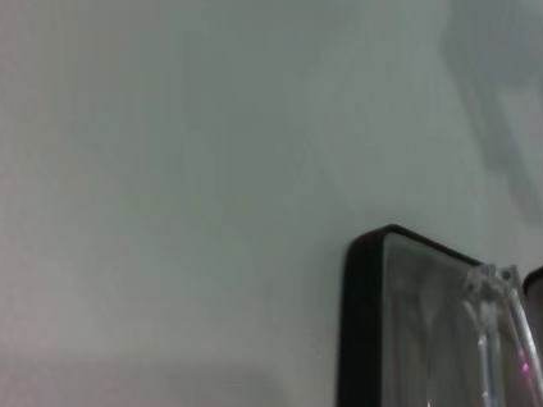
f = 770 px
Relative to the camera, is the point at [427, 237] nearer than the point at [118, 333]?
no
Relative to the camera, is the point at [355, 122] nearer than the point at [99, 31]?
no
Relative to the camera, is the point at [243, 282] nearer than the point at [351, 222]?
yes
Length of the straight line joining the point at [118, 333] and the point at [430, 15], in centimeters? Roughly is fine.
Roughly 18cm in a straight line.
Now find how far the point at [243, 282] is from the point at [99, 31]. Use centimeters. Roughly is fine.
It comes to 7cm.
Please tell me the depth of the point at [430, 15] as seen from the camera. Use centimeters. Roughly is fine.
About 29cm.
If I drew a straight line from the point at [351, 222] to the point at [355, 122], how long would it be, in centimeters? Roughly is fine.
Around 3cm, point to point.
